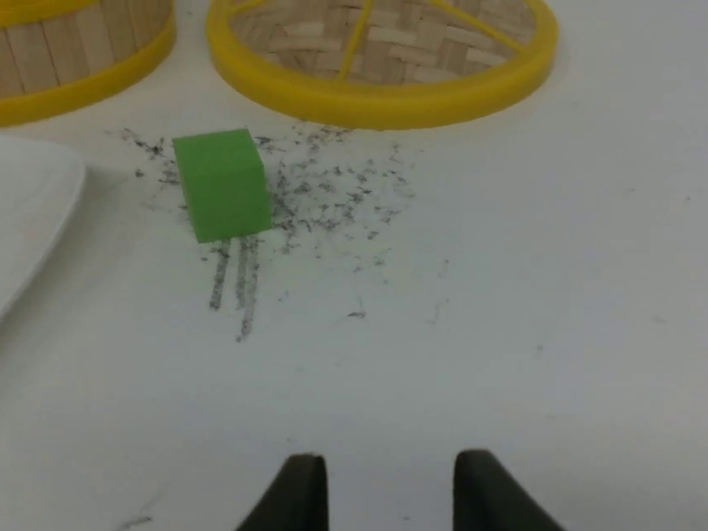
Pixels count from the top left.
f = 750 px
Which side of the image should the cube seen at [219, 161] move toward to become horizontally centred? right
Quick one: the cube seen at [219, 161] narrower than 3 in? yep
